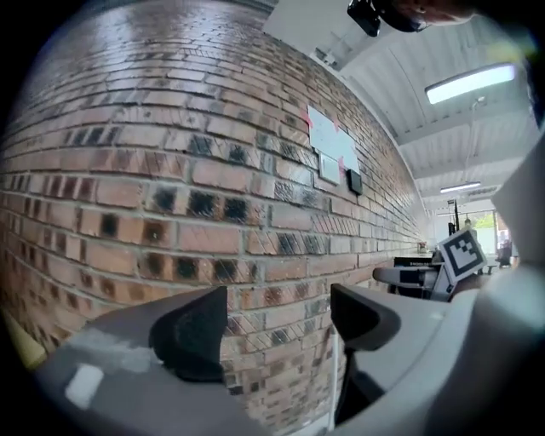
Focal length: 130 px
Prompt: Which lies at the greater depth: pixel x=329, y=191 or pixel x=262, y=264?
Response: pixel x=329, y=191

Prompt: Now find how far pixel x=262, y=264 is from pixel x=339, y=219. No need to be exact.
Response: 280 mm

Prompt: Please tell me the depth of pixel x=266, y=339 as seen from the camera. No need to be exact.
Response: 242 mm

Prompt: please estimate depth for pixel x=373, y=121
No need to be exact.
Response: 829 mm

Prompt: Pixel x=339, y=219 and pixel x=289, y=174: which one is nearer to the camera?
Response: pixel x=289, y=174

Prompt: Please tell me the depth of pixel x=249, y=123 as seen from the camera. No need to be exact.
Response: 272 mm

